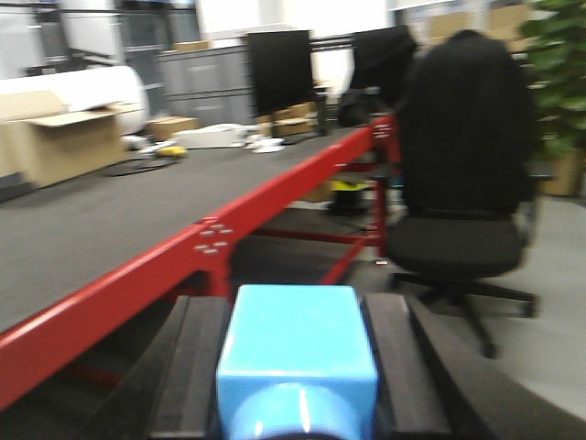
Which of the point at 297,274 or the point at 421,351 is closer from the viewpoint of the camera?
the point at 421,351

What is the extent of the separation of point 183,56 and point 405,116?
4.102ft

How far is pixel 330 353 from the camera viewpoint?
0.290ft

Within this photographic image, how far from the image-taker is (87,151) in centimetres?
182.6

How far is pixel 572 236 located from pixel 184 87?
2.226m

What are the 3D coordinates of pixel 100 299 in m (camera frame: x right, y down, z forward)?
(-0.339, 0.164, 0.807)

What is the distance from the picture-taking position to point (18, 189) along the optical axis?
5.365 feet

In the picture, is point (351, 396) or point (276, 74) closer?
point (351, 396)

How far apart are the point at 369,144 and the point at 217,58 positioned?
3.047ft

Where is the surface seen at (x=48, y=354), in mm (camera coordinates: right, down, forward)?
(-377, 229, 708)

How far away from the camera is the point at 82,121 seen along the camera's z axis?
174.3cm

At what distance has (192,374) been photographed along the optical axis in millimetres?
85

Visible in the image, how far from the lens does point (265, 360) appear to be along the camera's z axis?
0.279 ft

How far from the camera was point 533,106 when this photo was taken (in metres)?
1.723

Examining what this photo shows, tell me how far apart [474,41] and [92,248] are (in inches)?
63.16

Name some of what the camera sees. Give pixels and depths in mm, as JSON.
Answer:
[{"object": "conveyor", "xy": [110, 211], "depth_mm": 1354}, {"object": "light blue block", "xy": [296, 352], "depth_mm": 87}]

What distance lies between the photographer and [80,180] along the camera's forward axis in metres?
1.820

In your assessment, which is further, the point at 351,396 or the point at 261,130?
the point at 261,130
